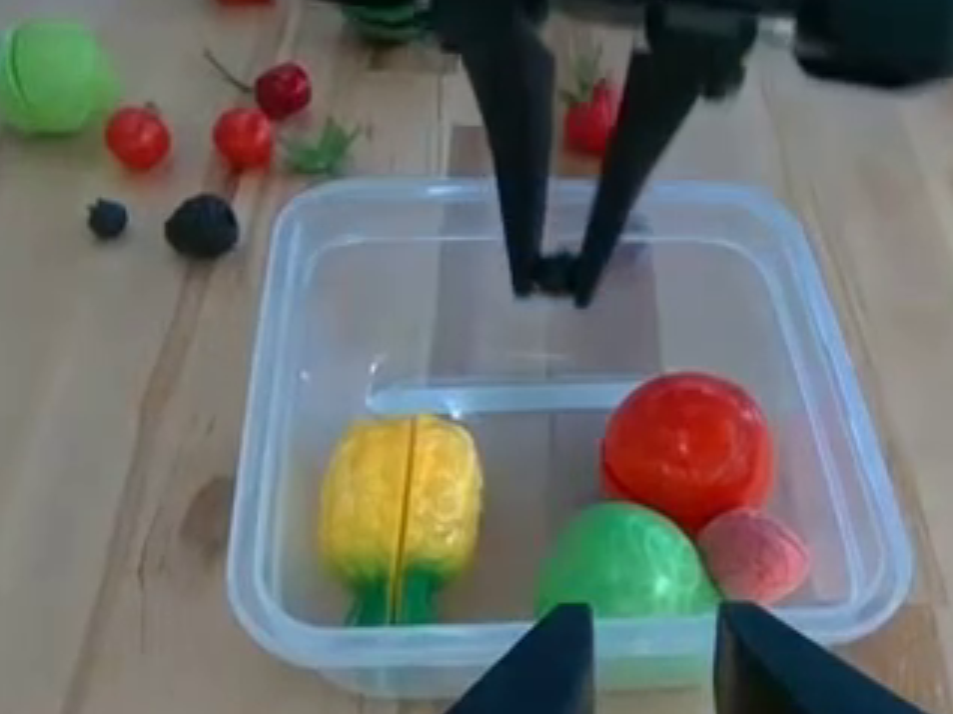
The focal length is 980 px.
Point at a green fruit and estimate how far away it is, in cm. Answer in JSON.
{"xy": [621, 565], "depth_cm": 25.7}
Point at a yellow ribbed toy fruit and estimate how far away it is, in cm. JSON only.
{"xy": [400, 478], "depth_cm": 27.3}
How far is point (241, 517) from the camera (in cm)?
23.3
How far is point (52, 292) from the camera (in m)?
0.35
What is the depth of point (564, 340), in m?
0.36
